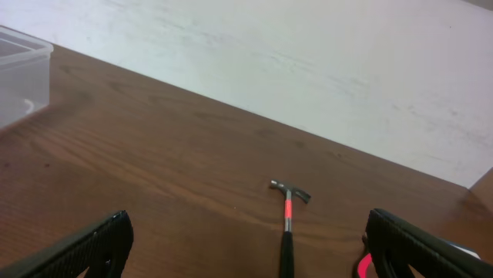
**Does aligning the hand with the container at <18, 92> involve moving right? Return a boolean.**
False

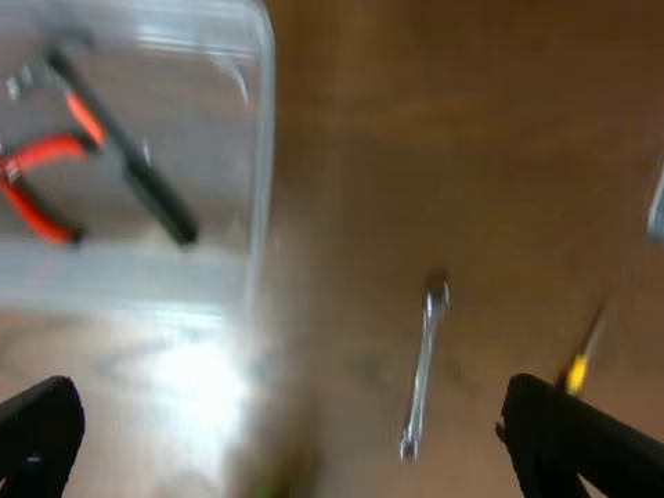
**Does aligning the hand with the container at <174, 64> involve moving right? Return a boolean.**
False

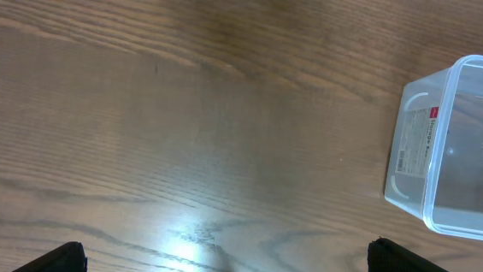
**Does aligning the hand with the container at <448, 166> involve moving right? Return a boolean.**
True

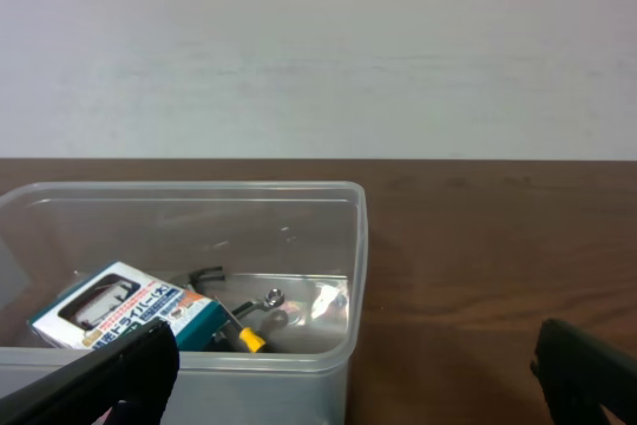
**Does aligning the hand with the container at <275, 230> involve moving right? Return a boolean.**
False

